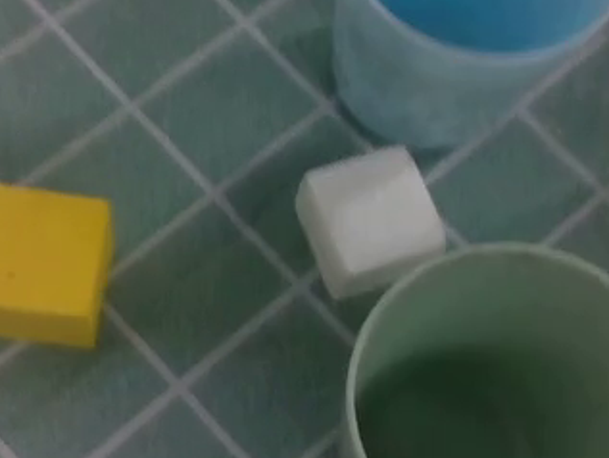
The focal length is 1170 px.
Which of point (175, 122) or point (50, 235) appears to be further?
point (175, 122)

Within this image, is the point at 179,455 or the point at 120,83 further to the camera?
the point at 120,83

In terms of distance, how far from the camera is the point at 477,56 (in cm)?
30.5

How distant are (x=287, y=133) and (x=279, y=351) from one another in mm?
75

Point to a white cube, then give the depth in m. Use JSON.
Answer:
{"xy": [367, 222], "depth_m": 0.334}

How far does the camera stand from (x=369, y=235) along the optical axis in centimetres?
33.3

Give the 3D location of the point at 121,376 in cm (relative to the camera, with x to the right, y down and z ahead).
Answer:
(-5.4, 4.3, 34.4)

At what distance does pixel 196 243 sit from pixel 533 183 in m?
0.112

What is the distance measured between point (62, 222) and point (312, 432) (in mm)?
95

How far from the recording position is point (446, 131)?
1.220 feet

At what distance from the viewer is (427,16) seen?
0.395m

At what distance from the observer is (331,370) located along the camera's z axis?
1.148ft

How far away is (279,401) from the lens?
345 mm

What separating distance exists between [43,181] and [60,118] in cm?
2.3

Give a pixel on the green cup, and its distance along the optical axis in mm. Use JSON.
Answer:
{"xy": [515, 403], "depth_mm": 337}

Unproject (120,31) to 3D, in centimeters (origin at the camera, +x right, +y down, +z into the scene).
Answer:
(-6.2, -6.6, 39.2)

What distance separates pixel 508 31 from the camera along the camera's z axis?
37.4cm

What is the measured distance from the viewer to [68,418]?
1.106 feet

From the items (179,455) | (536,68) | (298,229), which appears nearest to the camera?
(536,68)
